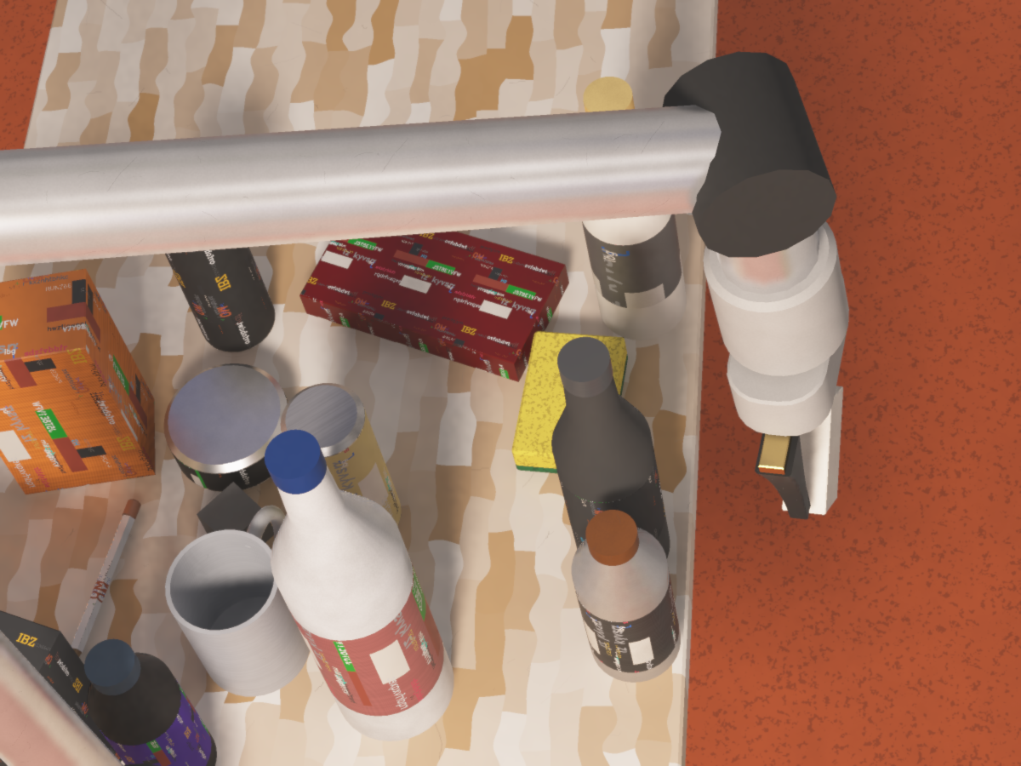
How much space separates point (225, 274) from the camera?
5.168 feet

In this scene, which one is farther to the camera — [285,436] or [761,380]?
[285,436]

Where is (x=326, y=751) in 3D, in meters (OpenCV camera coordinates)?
(-0.116, 0.231, 1.491)

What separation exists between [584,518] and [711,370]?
1261 millimetres

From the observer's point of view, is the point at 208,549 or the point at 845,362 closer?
the point at 208,549

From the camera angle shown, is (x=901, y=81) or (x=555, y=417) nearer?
(x=555, y=417)

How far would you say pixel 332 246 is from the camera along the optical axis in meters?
1.660

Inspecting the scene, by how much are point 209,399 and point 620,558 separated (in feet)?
1.180

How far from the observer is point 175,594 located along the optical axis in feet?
4.830

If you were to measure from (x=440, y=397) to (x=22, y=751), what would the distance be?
0.496m

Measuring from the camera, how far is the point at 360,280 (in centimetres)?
164.2

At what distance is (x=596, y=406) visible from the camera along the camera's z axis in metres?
1.357

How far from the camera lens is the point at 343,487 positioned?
58.41 inches

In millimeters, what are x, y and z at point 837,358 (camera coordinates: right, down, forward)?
(147, -11, 1065)

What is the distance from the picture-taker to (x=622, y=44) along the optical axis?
174.9cm

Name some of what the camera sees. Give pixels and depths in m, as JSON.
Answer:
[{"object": "bottle", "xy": [604, 446], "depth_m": 1.386}, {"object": "can", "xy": [225, 425], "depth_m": 1.584}]

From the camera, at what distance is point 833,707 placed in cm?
246.5

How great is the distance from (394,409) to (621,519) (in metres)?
0.282
